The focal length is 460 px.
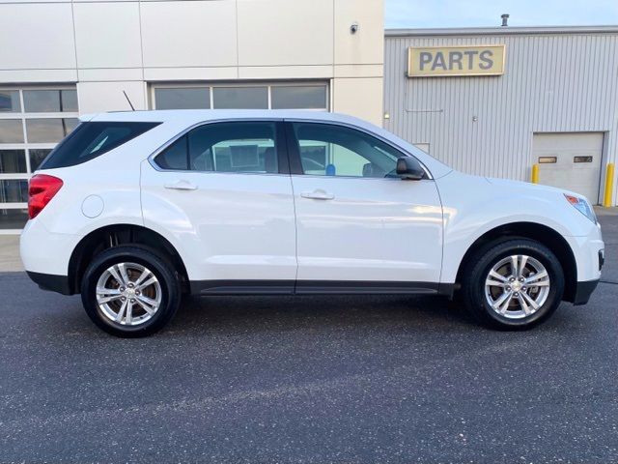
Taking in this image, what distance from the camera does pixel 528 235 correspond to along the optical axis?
159 inches

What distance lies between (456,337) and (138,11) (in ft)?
28.2

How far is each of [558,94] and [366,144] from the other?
42.6 feet

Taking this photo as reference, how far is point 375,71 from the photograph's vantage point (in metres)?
9.06

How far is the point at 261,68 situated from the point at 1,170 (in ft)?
19.4

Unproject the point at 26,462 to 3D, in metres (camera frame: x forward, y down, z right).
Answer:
(2.31, 1.16, -1.42)

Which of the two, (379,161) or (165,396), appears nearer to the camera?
(165,396)

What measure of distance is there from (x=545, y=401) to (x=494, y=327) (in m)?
1.15

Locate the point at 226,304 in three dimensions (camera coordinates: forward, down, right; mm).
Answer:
(4926, 769, -882)

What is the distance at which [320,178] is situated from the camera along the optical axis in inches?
150

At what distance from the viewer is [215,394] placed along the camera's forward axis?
296 centimetres

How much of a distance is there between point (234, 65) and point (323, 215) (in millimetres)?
6487

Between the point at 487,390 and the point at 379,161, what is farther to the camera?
the point at 379,161

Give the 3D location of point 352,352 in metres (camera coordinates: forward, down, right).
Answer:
(3.58, 0.93, 0.34)

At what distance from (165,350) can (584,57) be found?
1546 cm

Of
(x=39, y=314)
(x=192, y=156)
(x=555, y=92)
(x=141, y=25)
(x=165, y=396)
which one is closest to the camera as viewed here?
(x=165, y=396)

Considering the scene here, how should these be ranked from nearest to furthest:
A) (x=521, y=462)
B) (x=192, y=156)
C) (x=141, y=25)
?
(x=521, y=462) → (x=192, y=156) → (x=141, y=25)

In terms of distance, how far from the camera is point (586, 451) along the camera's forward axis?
234 centimetres

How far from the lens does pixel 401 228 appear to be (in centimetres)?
377

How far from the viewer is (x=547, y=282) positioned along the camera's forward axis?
3883 mm

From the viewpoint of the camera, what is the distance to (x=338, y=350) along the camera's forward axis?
3.62 meters

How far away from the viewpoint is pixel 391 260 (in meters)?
3.81

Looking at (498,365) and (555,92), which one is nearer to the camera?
(498,365)
